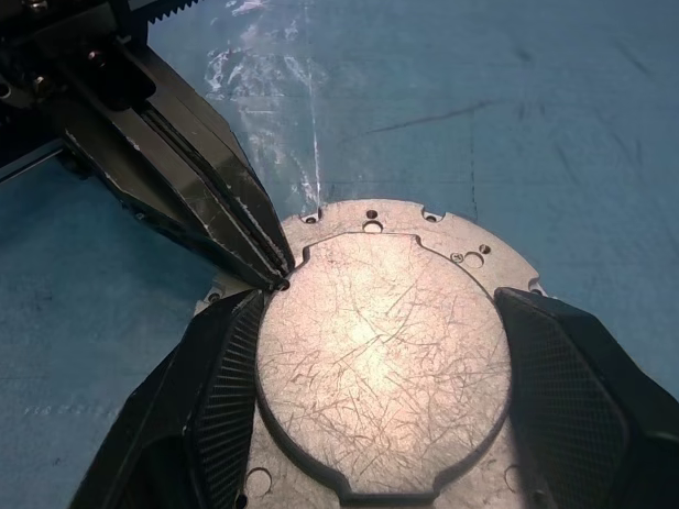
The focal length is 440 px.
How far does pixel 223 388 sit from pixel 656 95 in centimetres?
26.5

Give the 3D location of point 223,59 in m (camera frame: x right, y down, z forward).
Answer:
(-0.054, -0.090, 0.198)

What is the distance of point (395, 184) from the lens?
181mm

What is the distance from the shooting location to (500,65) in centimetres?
22.8

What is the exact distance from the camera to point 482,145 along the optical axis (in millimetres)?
199

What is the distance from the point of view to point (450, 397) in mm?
88

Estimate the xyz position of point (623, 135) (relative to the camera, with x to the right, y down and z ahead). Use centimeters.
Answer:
(14.0, -5.9, 21.4)

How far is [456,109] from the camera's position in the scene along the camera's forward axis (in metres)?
0.209

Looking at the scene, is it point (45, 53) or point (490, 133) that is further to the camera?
point (490, 133)

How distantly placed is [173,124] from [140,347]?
6.8cm

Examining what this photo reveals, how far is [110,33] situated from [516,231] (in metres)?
0.156

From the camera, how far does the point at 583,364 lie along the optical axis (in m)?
0.069

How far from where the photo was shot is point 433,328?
0.097 meters

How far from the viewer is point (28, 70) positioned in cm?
10.3

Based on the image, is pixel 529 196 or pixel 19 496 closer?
pixel 19 496

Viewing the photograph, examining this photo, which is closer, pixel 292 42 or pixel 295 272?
pixel 295 272

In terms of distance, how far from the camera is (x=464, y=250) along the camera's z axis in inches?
4.49

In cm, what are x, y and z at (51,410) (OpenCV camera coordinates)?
(-8.1, 4.4, 11.9)

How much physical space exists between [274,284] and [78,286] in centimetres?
7.5

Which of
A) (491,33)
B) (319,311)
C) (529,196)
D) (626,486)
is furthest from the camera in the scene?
(491,33)

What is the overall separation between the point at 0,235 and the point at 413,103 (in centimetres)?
17.4

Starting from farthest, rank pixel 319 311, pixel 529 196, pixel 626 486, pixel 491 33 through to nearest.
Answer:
pixel 491 33 → pixel 529 196 → pixel 319 311 → pixel 626 486

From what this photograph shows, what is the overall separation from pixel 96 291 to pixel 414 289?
101mm
